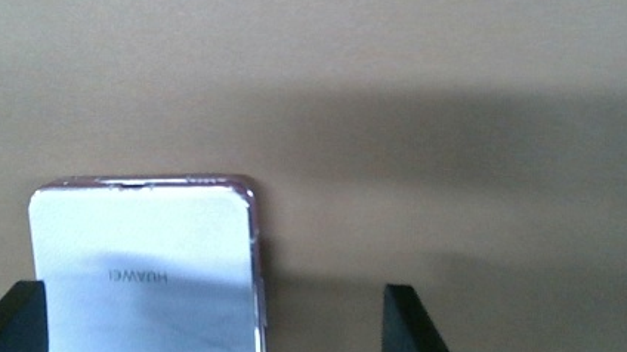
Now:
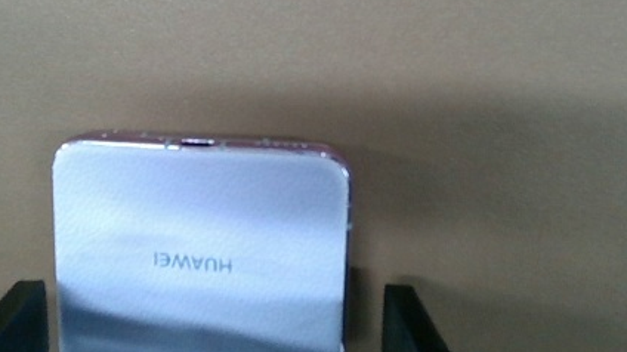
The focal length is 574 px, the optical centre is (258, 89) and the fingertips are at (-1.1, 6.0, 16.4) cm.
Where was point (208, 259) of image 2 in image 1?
[149, 273]
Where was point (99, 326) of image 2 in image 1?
[74, 329]
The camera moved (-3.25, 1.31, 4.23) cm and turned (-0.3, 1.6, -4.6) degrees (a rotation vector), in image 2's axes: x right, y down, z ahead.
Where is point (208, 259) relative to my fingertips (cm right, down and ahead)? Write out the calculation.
In image 1: (149, 273)
Lens distortion: small
Without the rotation = (149, 273) rotated by (0.3, -1.6, 4.6) degrees = (118, 261)
Parallax in x = 118 − 208 = -90 px
Pixels from centre = 118 − 258 = -140 px
Depth = (focal length × move right − pixels from centre × move ahead) / parallax = (574 × (-3.25) − (-140) × 4.23) / (-90) = (-1865.5 − (-592.2)) / (-90) = -1273.3 / (-90) = 14.1 cm
Right of the camera = (x − centre x) × depth / focal length = (208 − 258) × 14.1 / 574 = -1.2 cm
Down from the camera = (y − centre y) × depth / focal length = (259 − 89) × 14.1 / 574 = 4.2 cm
Offset = (right, down, depth) − fingertips = (-1.2, 4.2, 14.1) − (-1.1, 6.0, 16.4) = (-0.1, -1.8, -2.3) cm
Between the fingers? no
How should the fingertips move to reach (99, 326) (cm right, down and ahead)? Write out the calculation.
In image 1: (74, 329)
Lens distortion: small
Without the rotation = (74, 329) rotated by (0.3, -1.6, 4.6) degrees = (38, 312)
Parallax in x = 38 − 99 = -61 px
Pixels from centre = 38 − 258 = -220 px
Depth = (focal length × move right − pixels from centre × move ahead) / parallax = (574 × (-3.25) − (-220) × 4.23) / (-61) = (-1865.5 − (-930.6)) / (-61) = -934.9 / (-61) = 15.3 cm
Right of the camera = (x − centre x) × depth / focal length = (99 − 258) × 15.3 / 574 = -4.2 cm
Down from the camera = (y − centre y) × depth / focal length = (326 − 89) × 15.3 / 574 = 6.3 cm
Offset = (right, down, depth) − fingertips = (-4.2, 6.3, 15.3) − (-1.1, 6.0, 16.4) = (-3.1, 0.3, -1.1) cm
Between the fingers? maybe
